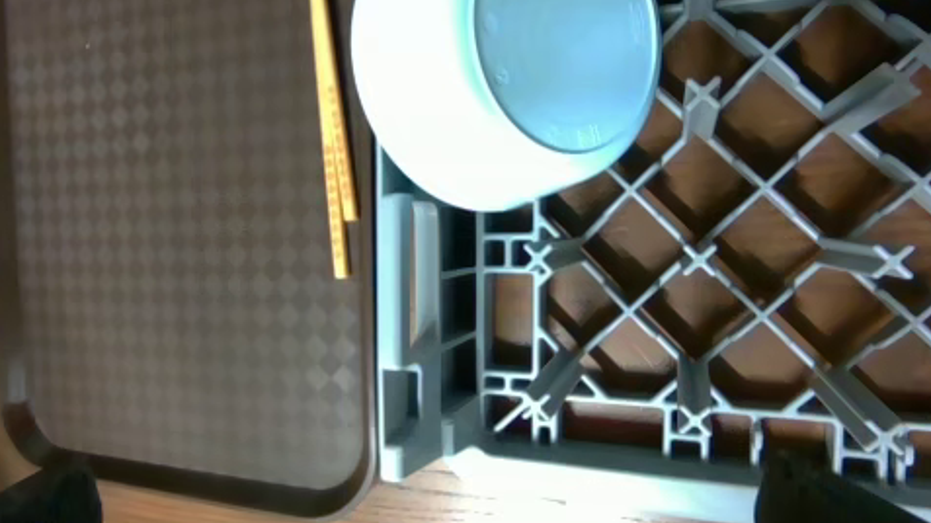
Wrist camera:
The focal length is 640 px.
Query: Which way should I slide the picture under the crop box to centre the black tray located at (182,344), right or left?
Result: right
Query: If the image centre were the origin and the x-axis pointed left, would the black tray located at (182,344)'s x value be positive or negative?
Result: positive
